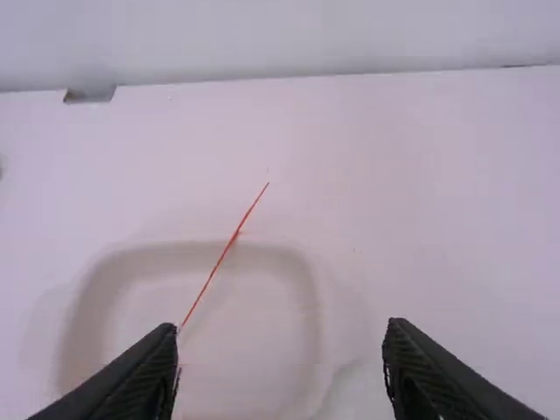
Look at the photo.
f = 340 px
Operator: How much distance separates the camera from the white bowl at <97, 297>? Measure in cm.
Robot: 27.1 cm.
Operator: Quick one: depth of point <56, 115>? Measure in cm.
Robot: 42.8 cm.
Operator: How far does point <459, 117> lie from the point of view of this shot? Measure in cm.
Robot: 40.7 cm.
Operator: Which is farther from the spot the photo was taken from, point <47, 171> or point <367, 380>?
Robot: Point <47, 171>.
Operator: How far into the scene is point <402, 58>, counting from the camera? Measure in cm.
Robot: 45.9 cm.
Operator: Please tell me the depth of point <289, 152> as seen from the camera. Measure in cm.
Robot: 38.3 cm.
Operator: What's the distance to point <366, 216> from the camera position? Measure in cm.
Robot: 33.3 cm.
